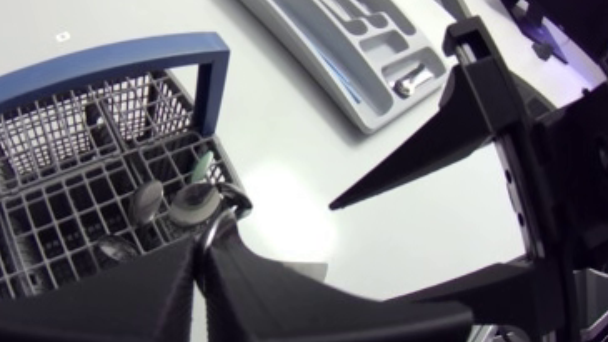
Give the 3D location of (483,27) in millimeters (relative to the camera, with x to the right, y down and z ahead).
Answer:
(90, -64, 158)

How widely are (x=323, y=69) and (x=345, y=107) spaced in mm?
56

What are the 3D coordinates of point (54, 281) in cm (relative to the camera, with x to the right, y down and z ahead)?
(-13.9, 6.7, 17.5)

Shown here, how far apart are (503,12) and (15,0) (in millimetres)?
1373

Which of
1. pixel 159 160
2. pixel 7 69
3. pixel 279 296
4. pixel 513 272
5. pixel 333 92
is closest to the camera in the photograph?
pixel 279 296

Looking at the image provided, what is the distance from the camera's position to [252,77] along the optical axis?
0.474 meters

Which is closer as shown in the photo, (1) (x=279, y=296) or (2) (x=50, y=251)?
(1) (x=279, y=296)

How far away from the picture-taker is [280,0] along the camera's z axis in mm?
570

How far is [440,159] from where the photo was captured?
0.147 m

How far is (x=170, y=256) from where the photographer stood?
0.085m

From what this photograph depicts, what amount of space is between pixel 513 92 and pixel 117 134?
241 millimetres

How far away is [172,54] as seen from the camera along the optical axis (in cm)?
17.0

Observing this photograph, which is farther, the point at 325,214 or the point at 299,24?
the point at 299,24

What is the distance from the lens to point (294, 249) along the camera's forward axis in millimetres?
386

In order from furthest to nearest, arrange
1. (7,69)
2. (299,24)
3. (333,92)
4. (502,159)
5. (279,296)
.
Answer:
(299,24)
(333,92)
(7,69)
(502,159)
(279,296)

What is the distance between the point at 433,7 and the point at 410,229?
618 millimetres

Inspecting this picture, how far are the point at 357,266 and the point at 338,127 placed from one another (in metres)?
0.181

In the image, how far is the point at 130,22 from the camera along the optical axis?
1.446 feet

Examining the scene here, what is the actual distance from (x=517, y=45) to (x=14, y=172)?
1240 mm

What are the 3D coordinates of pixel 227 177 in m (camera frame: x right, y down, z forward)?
(-0.053, 0.005, 0.259)

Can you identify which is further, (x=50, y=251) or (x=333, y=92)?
(x=333, y=92)

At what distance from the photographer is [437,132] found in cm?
14.7

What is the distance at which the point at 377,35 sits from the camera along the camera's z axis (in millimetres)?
569
